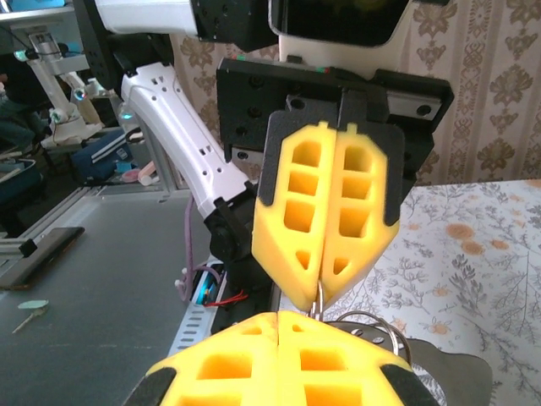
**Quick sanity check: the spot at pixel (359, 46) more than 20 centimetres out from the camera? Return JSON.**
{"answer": false}

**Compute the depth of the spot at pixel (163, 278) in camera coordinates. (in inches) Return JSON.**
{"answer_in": 21}

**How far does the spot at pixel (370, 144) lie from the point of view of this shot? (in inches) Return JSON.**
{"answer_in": 5}

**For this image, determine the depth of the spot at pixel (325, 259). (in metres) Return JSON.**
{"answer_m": 0.11}

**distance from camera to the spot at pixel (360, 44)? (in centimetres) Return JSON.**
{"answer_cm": 12}

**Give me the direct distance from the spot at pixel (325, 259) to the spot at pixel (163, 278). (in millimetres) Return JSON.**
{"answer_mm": 469}

